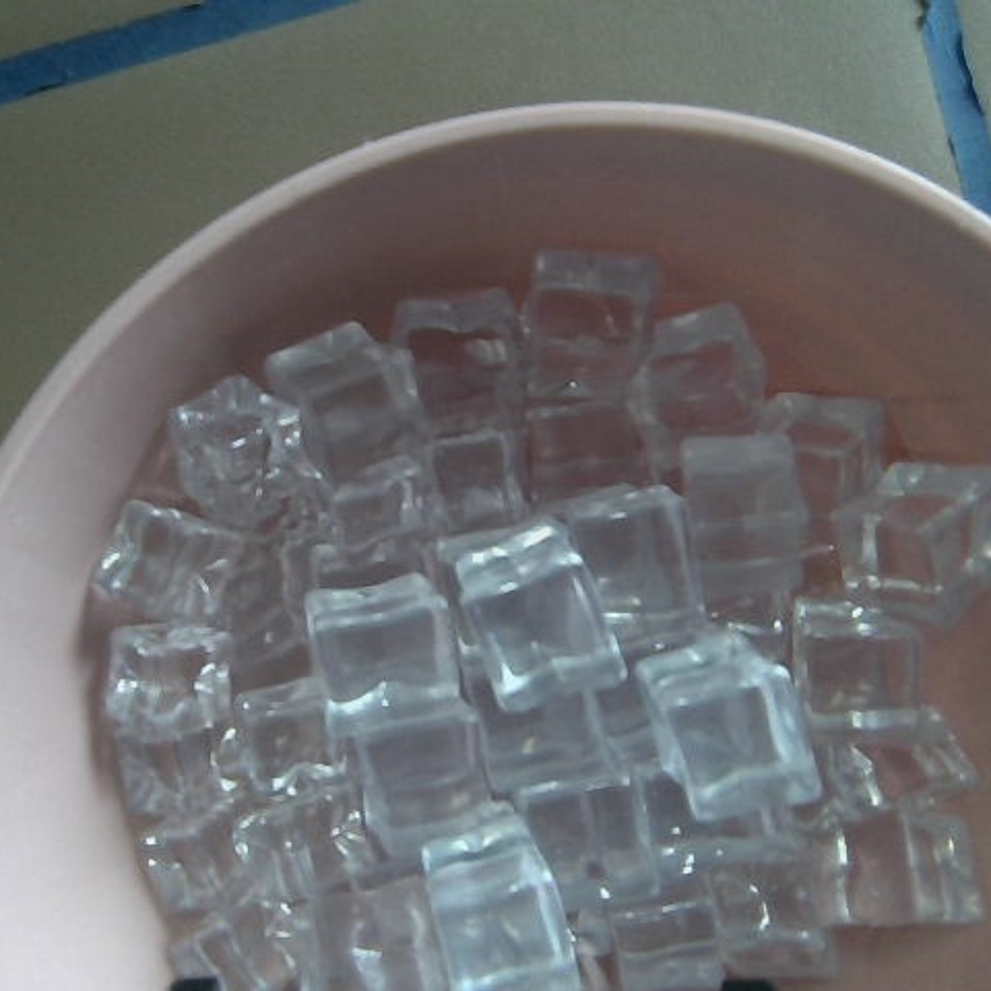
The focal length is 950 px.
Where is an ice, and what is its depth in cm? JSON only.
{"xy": [921, 541], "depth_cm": 17.6}
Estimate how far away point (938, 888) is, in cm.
18.5
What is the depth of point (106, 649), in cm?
18.1
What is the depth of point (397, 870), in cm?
18.2
